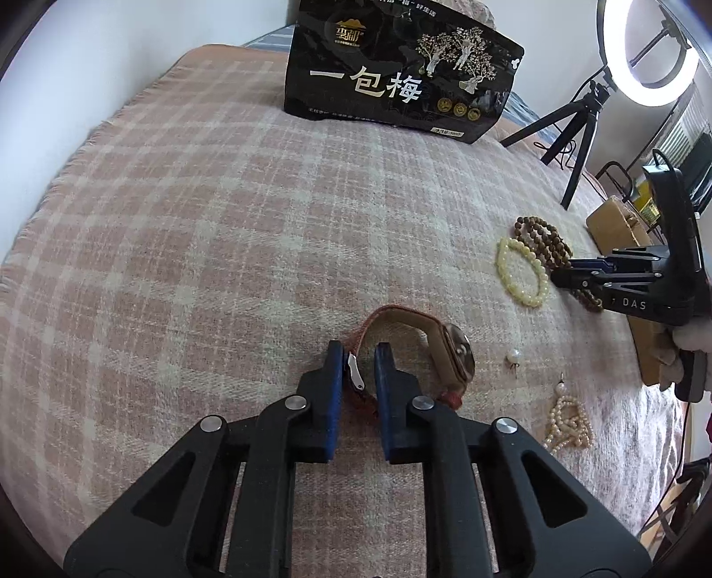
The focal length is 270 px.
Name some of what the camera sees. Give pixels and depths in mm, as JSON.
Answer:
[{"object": "watch", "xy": [441, 351], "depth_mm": 123}, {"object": "pink plaid blanket", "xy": [200, 231], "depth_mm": 135}]

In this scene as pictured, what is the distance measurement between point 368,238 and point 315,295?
0.167ft

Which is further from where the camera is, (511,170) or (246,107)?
(511,170)

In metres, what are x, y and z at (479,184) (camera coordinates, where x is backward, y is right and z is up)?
(-0.239, 0.120, 0.095)

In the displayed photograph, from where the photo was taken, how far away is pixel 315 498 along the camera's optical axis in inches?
3.49

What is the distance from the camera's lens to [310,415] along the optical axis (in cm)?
7.5

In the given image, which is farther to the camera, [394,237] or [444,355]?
[394,237]

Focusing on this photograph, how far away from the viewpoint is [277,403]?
0.252 ft

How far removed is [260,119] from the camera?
0.204m

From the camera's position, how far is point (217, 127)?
7.30 inches

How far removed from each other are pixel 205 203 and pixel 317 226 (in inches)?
2.83

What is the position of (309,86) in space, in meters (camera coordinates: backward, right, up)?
(-0.198, -0.042, 0.174)

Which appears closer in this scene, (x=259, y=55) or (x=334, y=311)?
(x=334, y=311)

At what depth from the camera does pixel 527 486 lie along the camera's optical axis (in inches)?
1.61

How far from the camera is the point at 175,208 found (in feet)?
0.449

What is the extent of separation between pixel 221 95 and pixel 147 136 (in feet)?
0.322

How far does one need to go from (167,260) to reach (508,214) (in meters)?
0.271

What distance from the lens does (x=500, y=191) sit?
24.5 centimetres
